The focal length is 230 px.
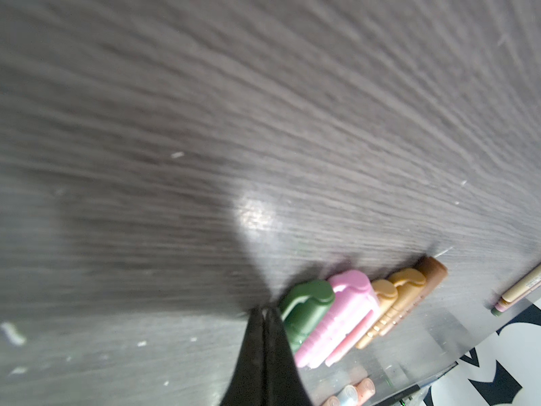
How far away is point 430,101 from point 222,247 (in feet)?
0.237

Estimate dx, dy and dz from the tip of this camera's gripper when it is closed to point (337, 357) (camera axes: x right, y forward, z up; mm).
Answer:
(42, 34, -33)

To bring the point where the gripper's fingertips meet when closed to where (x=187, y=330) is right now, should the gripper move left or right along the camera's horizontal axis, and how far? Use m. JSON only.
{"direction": "left", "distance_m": 0.027}

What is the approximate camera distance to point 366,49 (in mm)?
50

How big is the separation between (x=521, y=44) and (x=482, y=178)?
56 mm

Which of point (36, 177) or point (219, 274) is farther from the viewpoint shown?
point (219, 274)

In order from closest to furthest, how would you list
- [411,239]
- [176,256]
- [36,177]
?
[36,177] < [176,256] < [411,239]

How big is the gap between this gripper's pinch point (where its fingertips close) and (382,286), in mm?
64

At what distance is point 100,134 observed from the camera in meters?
0.039

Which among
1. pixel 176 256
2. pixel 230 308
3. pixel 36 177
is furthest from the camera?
pixel 230 308

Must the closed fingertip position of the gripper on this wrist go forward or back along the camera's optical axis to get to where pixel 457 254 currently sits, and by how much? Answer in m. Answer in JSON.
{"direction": "forward", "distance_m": 0.057}

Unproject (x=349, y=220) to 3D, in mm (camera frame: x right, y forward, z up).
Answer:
(29, 85, -6)

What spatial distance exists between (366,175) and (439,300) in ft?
0.640

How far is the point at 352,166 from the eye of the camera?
2.74 inches

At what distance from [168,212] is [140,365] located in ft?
0.227

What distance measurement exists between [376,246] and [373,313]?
1.21 inches

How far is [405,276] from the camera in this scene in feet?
0.405

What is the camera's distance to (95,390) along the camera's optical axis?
8.4 centimetres

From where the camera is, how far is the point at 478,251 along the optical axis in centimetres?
17.0

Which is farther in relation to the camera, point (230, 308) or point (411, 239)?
point (411, 239)

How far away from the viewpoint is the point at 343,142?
6.3 cm

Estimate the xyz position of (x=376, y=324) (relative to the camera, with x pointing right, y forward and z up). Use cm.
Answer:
(5.9, 13.3, -6.4)

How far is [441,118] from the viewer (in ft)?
0.239

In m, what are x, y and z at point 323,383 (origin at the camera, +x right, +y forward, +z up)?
(0.049, 0.219, -0.157)

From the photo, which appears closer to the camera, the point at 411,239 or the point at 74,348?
the point at 74,348

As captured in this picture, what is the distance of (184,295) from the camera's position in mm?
73

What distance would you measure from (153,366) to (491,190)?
0.570 feet
